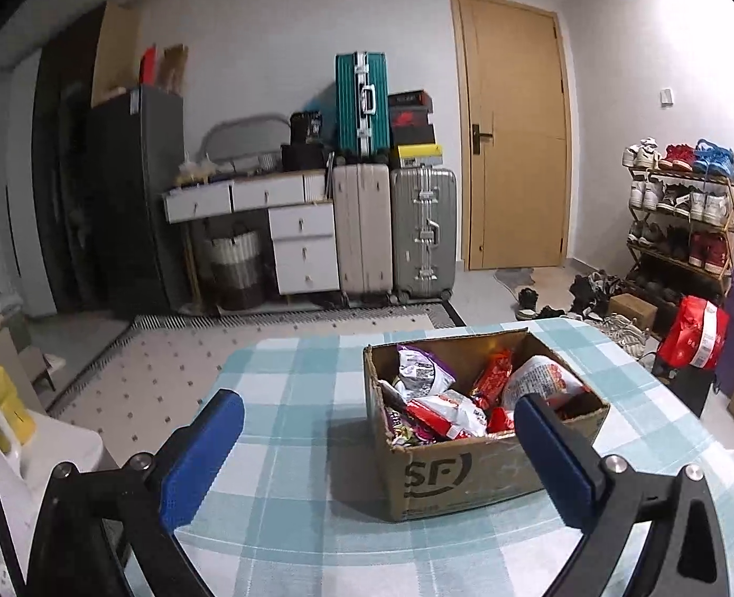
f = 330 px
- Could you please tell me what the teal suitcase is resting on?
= Another suitcase
- Work out how far the teal-and-white checked cloth at (302, 539) is from the dotted rug at (175, 359). Use metres. Number only.
= 1.64
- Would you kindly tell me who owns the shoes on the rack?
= I'm sorry, but the photo can't show who owns the shoes.
- Work out whether the dotted rug at (175, 359) or the teal-and-white checked cloth at (302, 539) is the more distant one.
= dotted rug
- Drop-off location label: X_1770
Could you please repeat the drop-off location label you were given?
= X_1770
- Give me the range from the camera to the spot at pixel (527, 248). Use metres. Number only.
= 2.52
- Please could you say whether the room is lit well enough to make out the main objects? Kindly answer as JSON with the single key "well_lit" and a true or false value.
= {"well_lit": true}
